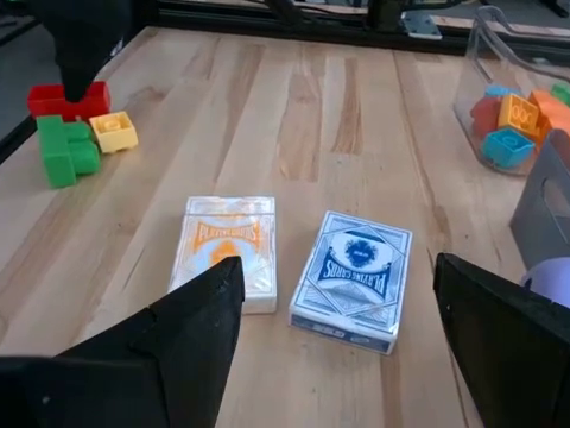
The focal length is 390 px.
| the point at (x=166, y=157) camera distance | 37 centimeters |
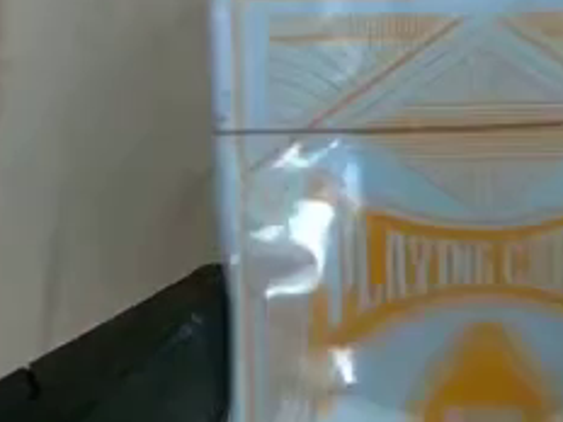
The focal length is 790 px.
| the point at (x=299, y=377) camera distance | 10 centimeters |
